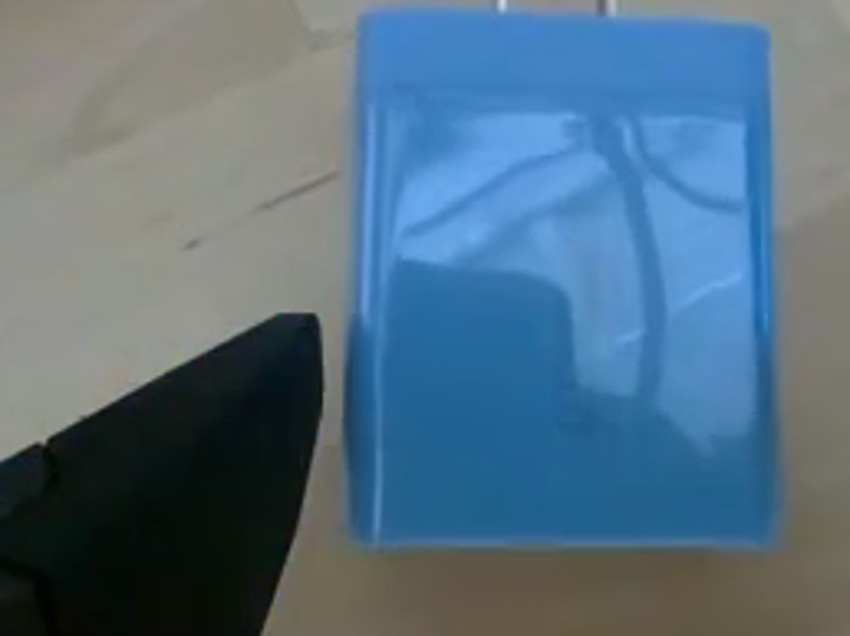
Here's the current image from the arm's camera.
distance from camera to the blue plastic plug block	107mm
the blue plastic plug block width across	43mm
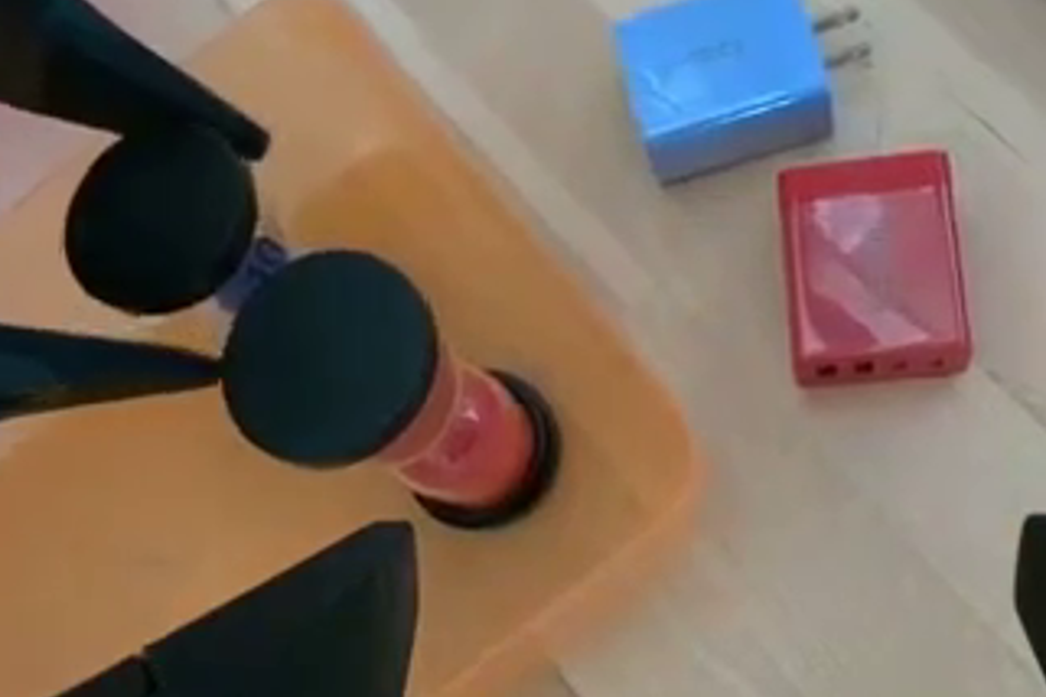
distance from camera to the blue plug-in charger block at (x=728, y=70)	300mm
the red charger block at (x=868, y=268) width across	45mm
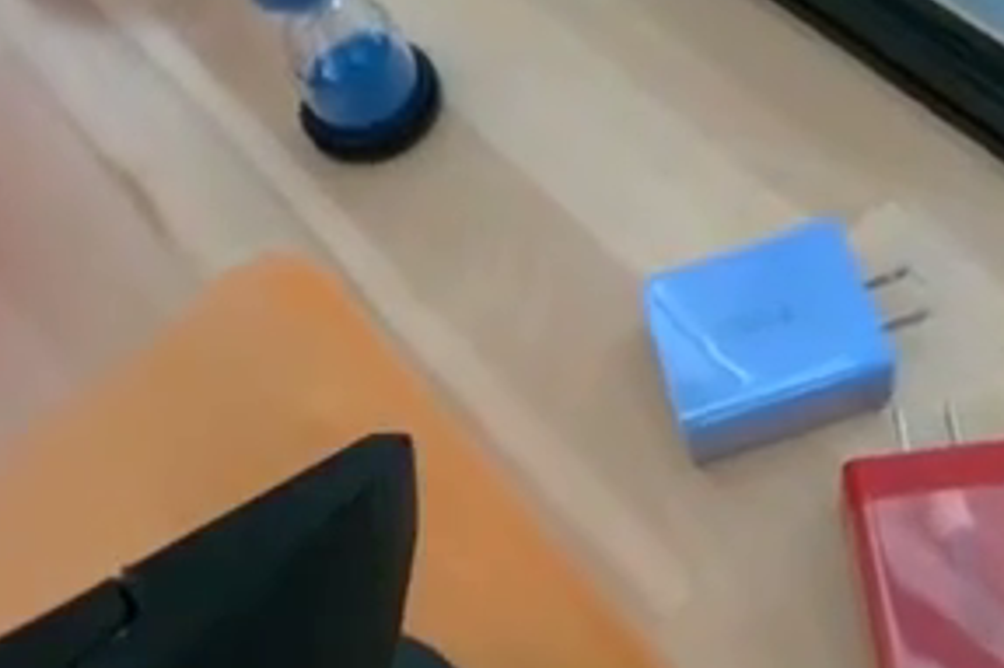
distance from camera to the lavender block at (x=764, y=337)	285mm
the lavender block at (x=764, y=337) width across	56mm
